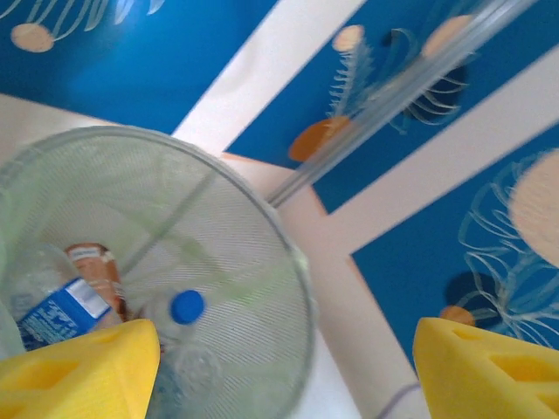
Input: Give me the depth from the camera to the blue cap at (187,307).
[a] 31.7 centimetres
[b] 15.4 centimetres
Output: [a] 31.7 centimetres
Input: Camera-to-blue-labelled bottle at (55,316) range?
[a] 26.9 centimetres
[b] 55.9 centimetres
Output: [a] 26.9 centimetres
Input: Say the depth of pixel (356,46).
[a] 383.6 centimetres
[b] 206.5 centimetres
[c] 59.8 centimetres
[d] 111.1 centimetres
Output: [c] 59.8 centimetres
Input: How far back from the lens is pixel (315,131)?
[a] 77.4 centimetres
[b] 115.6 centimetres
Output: [a] 77.4 centimetres
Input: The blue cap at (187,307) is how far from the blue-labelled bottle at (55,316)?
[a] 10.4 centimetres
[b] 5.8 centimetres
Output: [a] 10.4 centimetres
